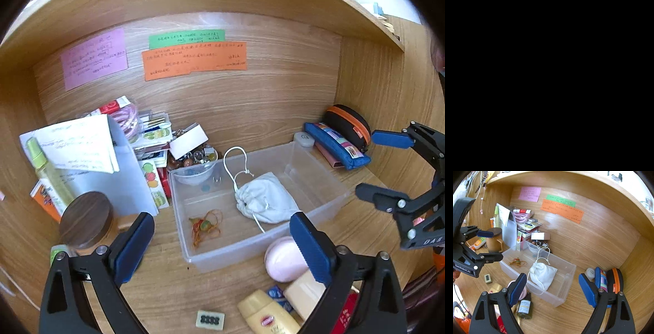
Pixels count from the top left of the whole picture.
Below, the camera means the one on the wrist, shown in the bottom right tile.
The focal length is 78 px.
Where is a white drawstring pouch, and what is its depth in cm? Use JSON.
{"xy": [542, 273], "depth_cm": 26.9}
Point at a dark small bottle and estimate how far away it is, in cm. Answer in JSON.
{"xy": [525, 307], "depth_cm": 15.8}
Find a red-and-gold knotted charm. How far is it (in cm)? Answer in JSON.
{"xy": [517, 262], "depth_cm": 30.5}
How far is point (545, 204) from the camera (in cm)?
32.8
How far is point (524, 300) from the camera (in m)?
0.180
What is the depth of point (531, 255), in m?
0.379
